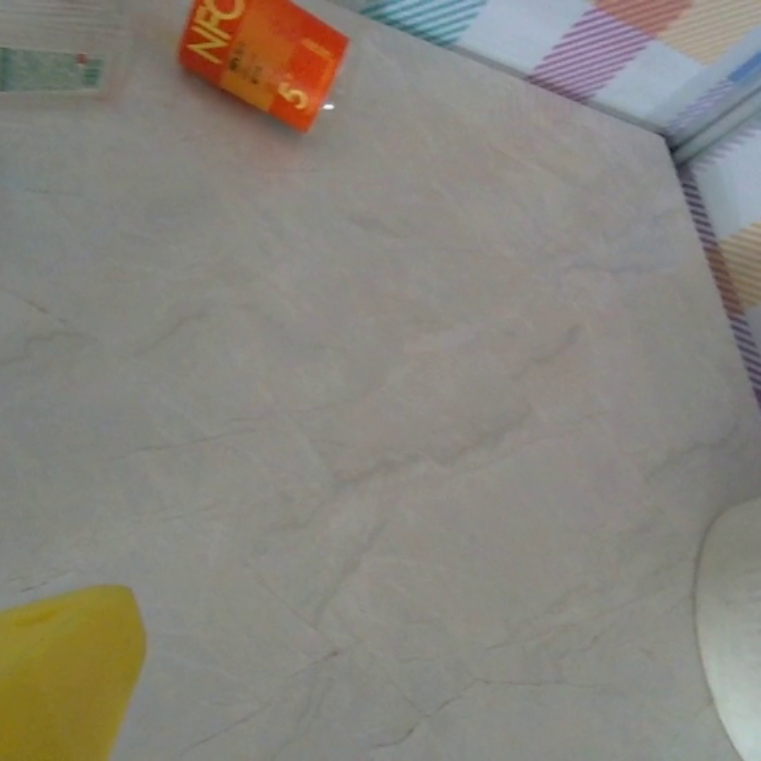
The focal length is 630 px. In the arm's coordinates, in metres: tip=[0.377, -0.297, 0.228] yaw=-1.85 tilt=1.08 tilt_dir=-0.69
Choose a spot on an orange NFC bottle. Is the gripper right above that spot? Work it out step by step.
Orange NFC bottle: at (263, 51)
Going straight down, the gripper lands at: (135, 673)
Gap right in the picture ~ -0.014 m (measured in the arm's xy plane; from this camera angle, the point appears right of the landing spot)
Gap up in the picture ~ 0.291 m
Picture right, in the arm's axes = (cos(yaw), sin(yaw)) = (cos(-1.85), sin(-1.85)) = (-0.276, -0.961)
Picture up, in the arm's axes = (-sin(yaw), cos(yaw)) = (0.961, -0.276)
Move = gap right * picture right + gap up * picture up = -0.014 * (-0.276, -0.961) + 0.291 * (0.961, -0.276) = (0.284, -0.067) m
Goal = tip + move = (0.377, -0.297) + (0.284, -0.067) = (0.661, -0.364) m
Length of the move = sqrt(0.284**2 + (-0.067)**2) = 0.292 m
Lined up (within 0.02 m)? 0.292 >= 0.02, so no
